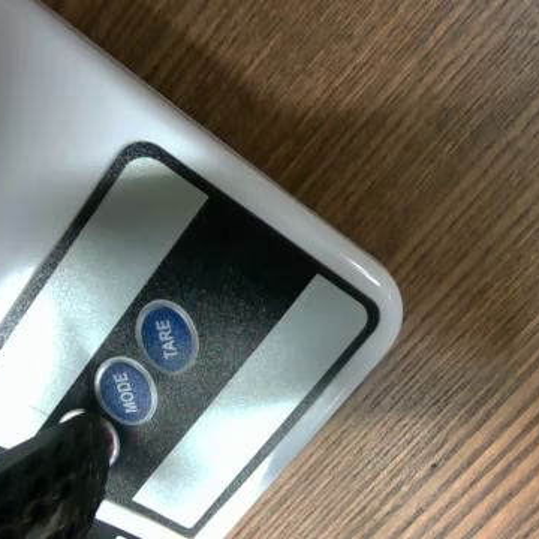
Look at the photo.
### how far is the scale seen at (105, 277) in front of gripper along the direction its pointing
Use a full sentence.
In the pointing direction, the distance still to close between the jaws and the scale seen at (105, 277) is 0.5 centimetres.

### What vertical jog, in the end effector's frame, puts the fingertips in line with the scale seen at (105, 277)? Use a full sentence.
The up/down offset of the scale seen at (105, 277) from the tool axis, in the tool frame, is 3.4 centimetres up.

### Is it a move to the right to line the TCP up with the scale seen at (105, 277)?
no

